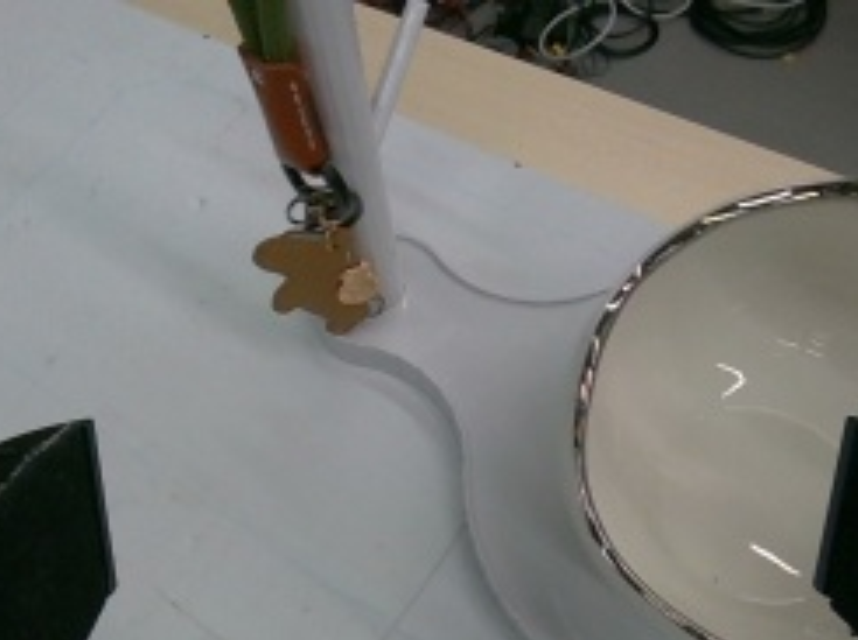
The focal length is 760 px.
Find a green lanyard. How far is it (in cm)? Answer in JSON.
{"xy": [264, 43], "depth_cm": 19.8}
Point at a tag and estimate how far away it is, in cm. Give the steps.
Location: (327, 288)
Endpoints: (274, 299), (365, 262)
Size in pixels = √((365 − 274)² + (299 − 262)²) = 98 px
Physical size ≈ 3.7 cm
Depth = focal length × physical size / size in pixels = 760 × 3.7 / 98 = 28.7 cm
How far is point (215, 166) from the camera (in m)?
0.372
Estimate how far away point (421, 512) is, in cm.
28.0
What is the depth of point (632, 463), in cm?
23.4
